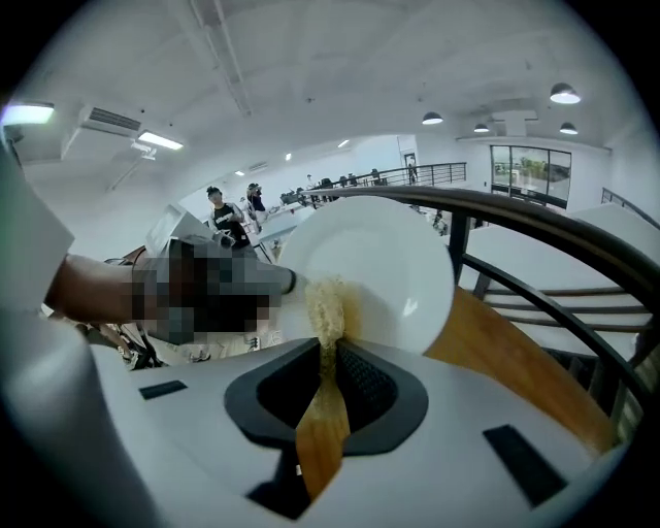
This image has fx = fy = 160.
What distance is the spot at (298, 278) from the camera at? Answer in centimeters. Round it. About 14 centimeters from the camera.
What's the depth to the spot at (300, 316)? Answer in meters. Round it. It's 0.13 meters away.
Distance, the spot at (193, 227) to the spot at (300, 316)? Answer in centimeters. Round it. approx 15 centimeters
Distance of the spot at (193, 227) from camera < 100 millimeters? no
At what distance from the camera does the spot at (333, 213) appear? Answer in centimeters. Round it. Estimated at 13 centimeters.
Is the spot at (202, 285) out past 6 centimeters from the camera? yes
